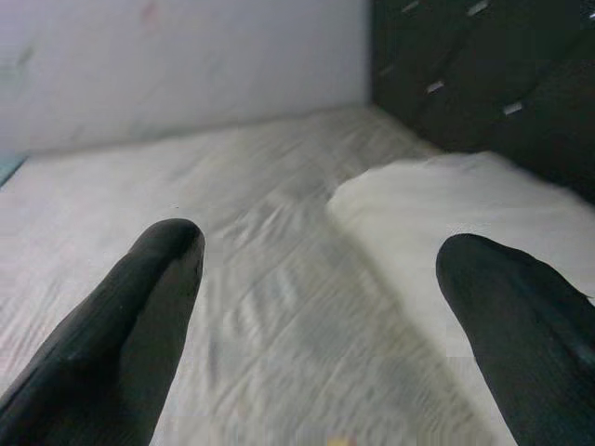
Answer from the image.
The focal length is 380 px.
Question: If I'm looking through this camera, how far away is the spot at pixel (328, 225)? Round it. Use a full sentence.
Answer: In this image, the depth of the spot at pixel (328, 225) is roughly 80 cm.

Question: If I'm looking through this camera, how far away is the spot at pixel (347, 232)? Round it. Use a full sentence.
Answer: In this image, the depth of the spot at pixel (347, 232) is roughly 71 cm.

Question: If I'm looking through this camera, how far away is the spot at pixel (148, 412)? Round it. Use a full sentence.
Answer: In this image, the depth of the spot at pixel (148, 412) is roughly 7 cm.

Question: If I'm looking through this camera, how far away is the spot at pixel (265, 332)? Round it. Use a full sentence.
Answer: In this image, the depth of the spot at pixel (265, 332) is roughly 57 cm.

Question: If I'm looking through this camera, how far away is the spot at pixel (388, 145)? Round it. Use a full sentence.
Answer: In this image, the depth of the spot at pixel (388, 145) is roughly 110 cm.

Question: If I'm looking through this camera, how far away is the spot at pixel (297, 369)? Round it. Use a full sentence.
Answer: In this image, the depth of the spot at pixel (297, 369) is roughly 51 cm.

